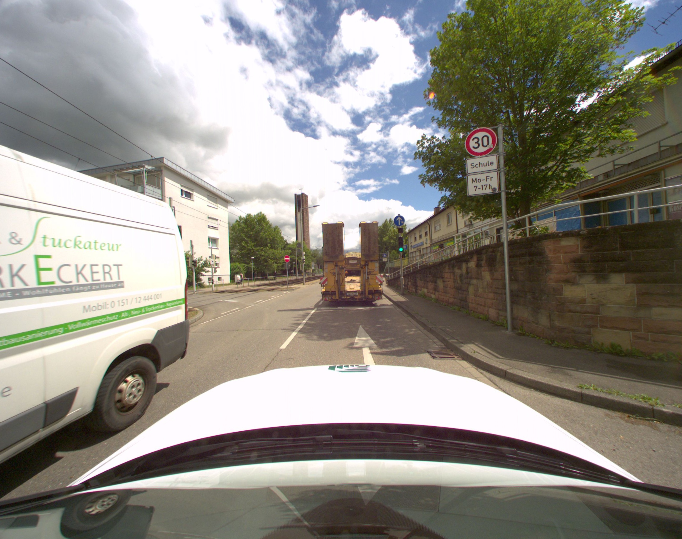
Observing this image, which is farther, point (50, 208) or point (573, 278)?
point (573, 278)

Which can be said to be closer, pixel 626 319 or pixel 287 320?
pixel 626 319

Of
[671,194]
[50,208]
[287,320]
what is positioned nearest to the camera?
[50,208]

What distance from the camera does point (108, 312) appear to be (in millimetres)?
2328

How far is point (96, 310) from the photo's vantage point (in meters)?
2.22

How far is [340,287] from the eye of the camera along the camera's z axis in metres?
10.0

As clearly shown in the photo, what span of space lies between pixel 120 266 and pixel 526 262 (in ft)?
20.0

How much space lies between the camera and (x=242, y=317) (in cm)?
859

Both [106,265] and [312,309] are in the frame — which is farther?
[312,309]

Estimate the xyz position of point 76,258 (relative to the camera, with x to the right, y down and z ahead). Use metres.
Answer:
(-2.21, -0.08, 2.09)

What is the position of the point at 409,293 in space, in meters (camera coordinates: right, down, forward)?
(3.52, 1.37, 14.05)

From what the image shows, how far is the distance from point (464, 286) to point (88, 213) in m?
7.74

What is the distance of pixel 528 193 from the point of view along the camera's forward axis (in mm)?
7829

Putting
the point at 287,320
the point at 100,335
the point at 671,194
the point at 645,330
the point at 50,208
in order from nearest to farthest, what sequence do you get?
1. the point at 50,208
2. the point at 100,335
3. the point at 645,330
4. the point at 287,320
5. the point at 671,194

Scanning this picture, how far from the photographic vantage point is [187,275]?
11.7 ft

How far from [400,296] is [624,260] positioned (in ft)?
30.0

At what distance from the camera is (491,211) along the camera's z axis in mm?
10279

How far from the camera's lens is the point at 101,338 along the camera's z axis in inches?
88.9

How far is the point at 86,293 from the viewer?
2167 millimetres

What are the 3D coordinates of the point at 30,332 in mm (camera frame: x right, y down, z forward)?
(-2171, 439, 1759)

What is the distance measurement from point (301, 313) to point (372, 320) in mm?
2937

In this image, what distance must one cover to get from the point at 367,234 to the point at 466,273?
419 centimetres

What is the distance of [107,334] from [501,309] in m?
6.58
